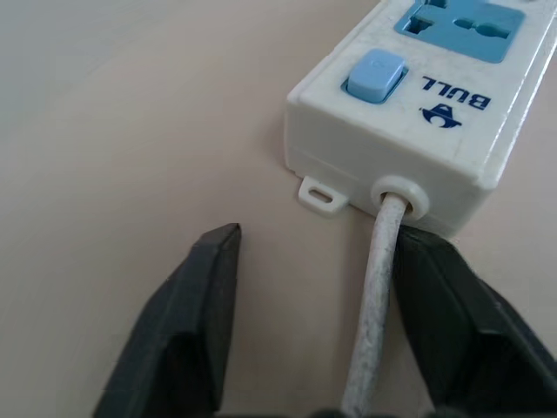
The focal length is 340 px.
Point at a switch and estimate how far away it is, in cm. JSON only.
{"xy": [378, 73], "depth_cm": 9.3}
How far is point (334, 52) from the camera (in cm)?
10.5
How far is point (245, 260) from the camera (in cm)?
10.2
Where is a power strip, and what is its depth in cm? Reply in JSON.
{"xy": [412, 111], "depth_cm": 9.1}
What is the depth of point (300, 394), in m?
0.081
